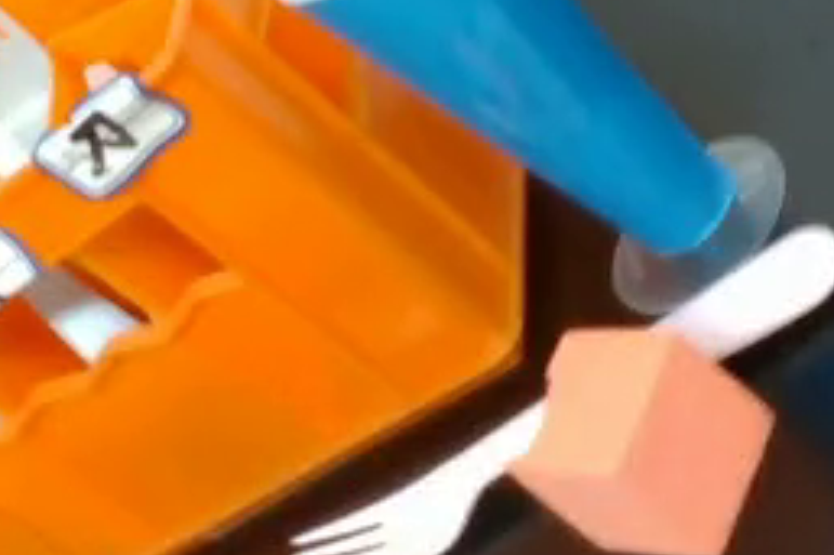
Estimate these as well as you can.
Width across the orange cube at pixel column 650, row 449, please. I need it in m.
=> ~0.035 meters.
Depth of the orange cube at pixel column 650, row 449 from the viewer (m)?
=> ~0.315 meters.
